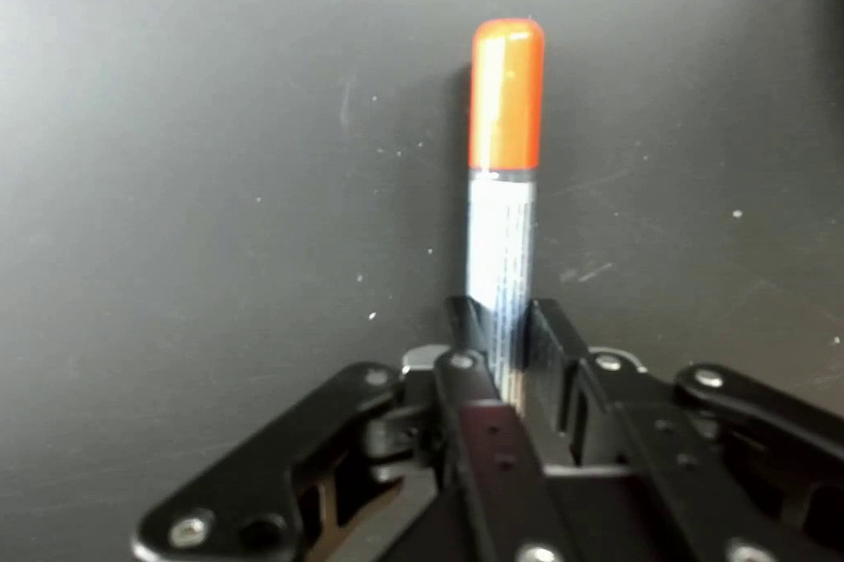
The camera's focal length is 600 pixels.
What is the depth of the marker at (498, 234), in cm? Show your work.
Actual size ≈ 9.1 cm
Opposite edges: (492, 363), (510, 20)
Size in pixels = sqrt((510 - 492)^2 + (363 - 20)^2) = 343 px
Distance = focal length * actual size / size in pixels = 600 * 9.1 / 343 = 15.9 cm
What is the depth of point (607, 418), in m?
0.110
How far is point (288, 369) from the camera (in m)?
0.201
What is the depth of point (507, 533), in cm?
7.3
